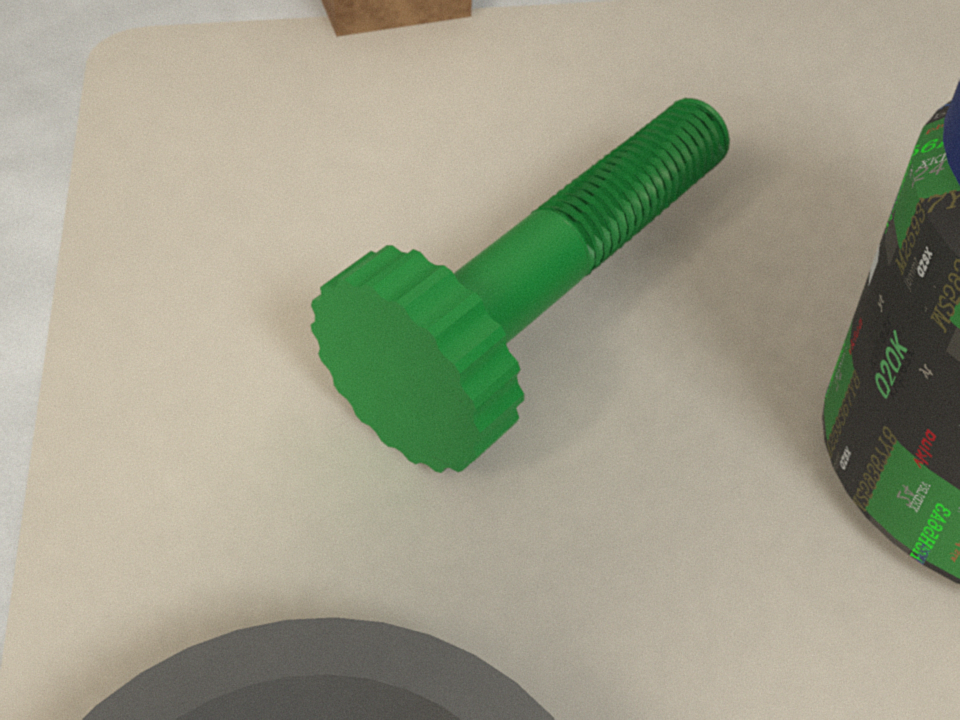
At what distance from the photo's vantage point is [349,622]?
0.677ft

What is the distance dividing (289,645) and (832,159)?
0.22 m

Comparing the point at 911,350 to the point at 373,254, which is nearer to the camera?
the point at 911,350

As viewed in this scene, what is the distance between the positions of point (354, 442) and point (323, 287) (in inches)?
1.57

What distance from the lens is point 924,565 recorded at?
0.24 meters

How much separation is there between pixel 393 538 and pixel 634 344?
0.261ft

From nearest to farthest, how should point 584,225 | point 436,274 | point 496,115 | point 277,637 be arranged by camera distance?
point 277,637, point 436,274, point 584,225, point 496,115

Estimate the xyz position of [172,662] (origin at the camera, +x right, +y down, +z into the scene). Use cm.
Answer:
(-5.2, 5.1, 20.0)

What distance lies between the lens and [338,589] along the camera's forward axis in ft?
0.78

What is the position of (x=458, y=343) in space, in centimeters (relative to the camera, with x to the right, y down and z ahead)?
(-0.4, -0.3, 22.9)

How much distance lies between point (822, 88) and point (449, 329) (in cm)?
19.1

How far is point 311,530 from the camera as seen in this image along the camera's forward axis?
24.8cm

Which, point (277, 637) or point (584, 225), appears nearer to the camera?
point (277, 637)

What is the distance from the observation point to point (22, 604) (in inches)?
9.23

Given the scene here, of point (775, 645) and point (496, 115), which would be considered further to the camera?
point (496, 115)

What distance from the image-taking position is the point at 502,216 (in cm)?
31.8

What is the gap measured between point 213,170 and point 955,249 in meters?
0.20

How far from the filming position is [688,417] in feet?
0.89

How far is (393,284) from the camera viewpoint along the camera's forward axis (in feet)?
0.76

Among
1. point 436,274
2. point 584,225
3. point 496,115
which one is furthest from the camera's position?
point 496,115

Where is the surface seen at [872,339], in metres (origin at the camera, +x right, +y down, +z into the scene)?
(0.076, -0.004, 0.231)

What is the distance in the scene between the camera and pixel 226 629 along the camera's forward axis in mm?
232

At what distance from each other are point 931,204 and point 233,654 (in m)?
0.14
